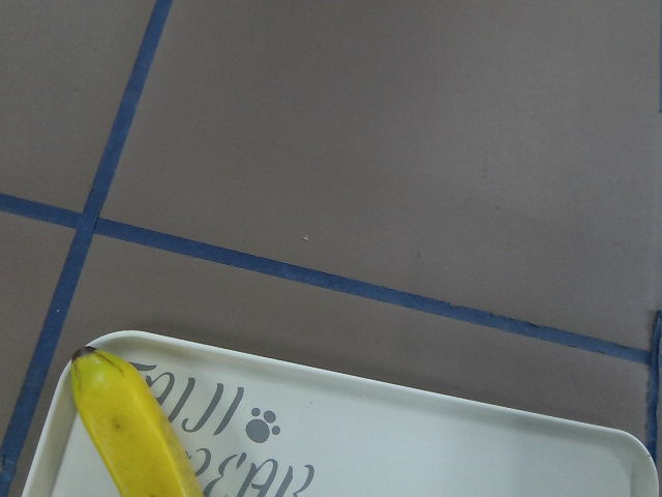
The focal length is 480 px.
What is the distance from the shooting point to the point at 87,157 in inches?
11.42

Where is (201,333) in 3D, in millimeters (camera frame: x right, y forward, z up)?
(-77, 285, -49)

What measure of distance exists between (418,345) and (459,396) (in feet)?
0.140

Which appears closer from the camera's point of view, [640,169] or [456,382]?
[456,382]

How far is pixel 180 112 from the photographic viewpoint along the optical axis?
1.012 ft

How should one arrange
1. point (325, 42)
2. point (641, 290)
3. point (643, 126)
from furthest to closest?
1. point (643, 126)
2. point (641, 290)
3. point (325, 42)

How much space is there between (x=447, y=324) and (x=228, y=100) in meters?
0.208

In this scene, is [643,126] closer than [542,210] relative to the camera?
No

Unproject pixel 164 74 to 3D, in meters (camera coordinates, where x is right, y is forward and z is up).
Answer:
(-0.108, 0.311, 0.115)

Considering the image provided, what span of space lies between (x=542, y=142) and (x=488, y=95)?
5.5 cm

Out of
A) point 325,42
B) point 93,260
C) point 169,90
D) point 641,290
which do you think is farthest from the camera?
point 641,290

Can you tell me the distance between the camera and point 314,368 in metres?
0.290

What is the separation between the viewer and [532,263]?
346 millimetres

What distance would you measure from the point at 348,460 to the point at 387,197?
0.558 feet

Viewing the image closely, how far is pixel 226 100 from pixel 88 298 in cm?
15.0

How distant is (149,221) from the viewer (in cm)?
29.1

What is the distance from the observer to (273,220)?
309 millimetres

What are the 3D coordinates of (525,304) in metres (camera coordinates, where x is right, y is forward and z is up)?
(0.137, 0.338, -0.038)

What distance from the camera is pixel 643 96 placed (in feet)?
1.318

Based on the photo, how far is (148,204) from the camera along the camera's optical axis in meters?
0.293

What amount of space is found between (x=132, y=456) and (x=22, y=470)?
0.236ft

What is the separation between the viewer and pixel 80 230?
0.281m

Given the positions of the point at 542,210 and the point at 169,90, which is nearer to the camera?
the point at 169,90
